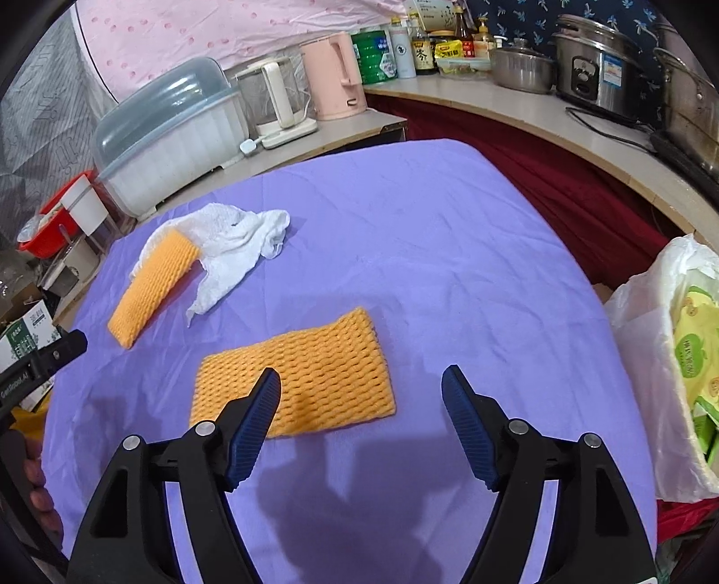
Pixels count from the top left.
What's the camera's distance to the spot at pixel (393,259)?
21.9 cm.
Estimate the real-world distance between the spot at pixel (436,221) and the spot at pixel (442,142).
20.6 cm.
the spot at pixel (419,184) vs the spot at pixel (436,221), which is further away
The spot at pixel (419,184).
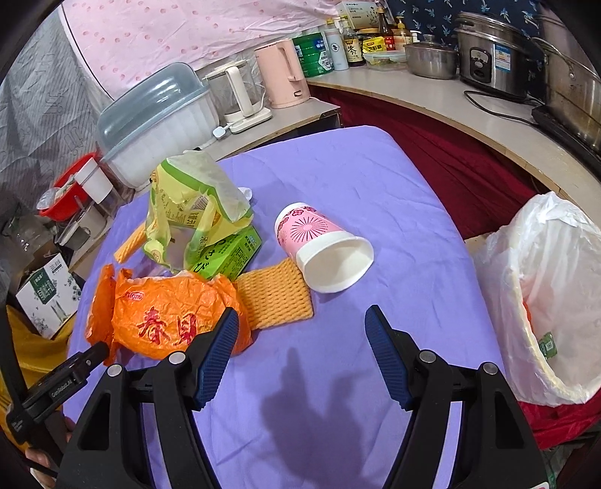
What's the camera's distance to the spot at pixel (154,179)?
16.6 cm.
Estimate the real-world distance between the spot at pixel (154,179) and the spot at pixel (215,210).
6.4 cm.
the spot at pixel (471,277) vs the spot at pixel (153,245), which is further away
The spot at pixel (153,245).
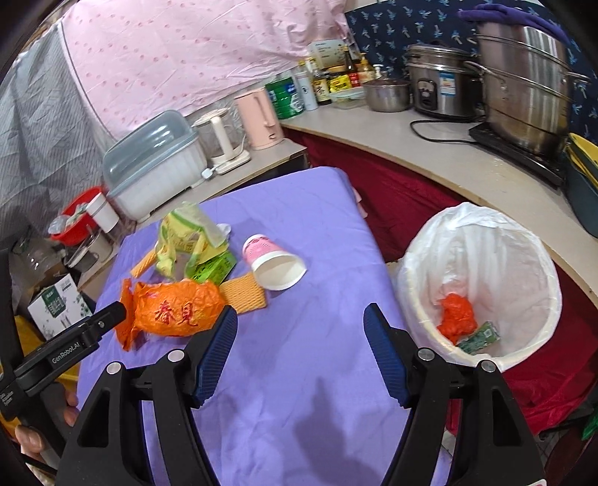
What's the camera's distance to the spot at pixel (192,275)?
35.3 cm.
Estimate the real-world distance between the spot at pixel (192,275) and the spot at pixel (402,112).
82.5 cm.
